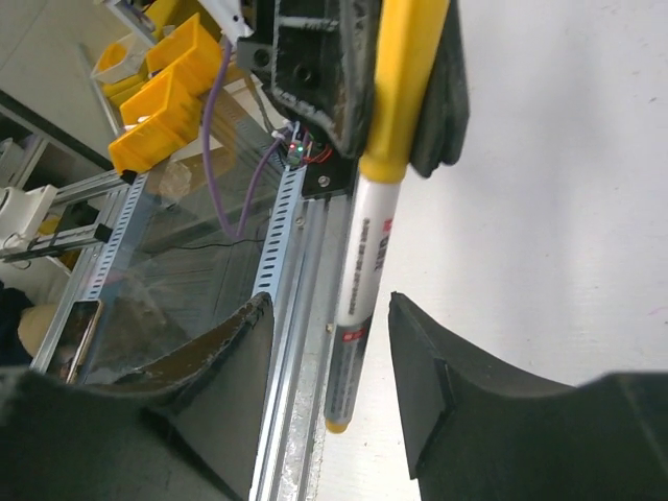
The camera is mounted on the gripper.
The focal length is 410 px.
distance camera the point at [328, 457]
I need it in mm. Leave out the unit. 345
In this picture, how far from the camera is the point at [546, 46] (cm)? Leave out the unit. 41.9
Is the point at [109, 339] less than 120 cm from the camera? Yes.
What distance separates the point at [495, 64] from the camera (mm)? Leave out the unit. 443
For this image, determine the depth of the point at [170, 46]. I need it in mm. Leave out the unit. 764
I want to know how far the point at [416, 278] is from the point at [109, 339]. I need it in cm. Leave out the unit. 46.8
